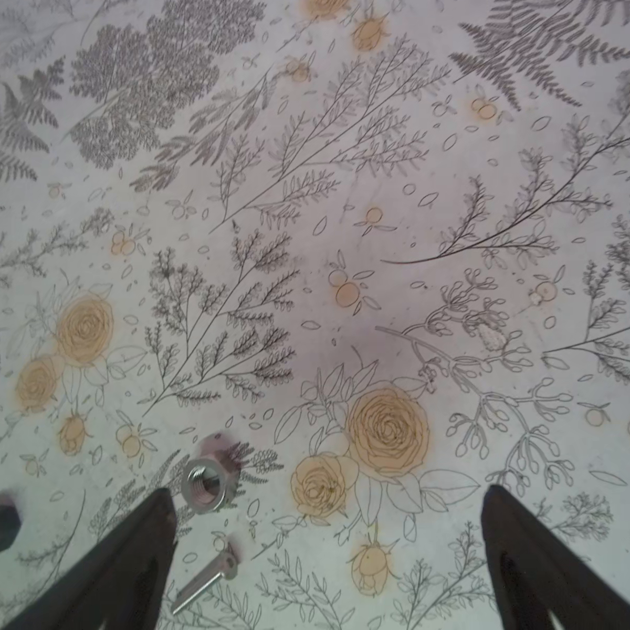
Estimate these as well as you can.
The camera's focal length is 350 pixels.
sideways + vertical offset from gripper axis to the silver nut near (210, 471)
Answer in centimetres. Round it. You'd move 6 cm to the left and 6 cm down.
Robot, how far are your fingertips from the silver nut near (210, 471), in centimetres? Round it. My estimate: 11 cm.
